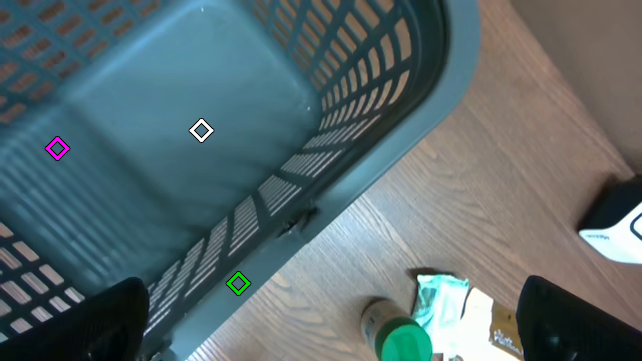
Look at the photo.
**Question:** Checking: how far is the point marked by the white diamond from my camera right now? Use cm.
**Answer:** 39.8

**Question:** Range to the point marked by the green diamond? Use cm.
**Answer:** 16.5

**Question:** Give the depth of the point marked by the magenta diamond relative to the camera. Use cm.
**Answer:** 36.7

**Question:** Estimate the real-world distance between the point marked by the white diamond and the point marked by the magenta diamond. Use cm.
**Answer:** 15.8

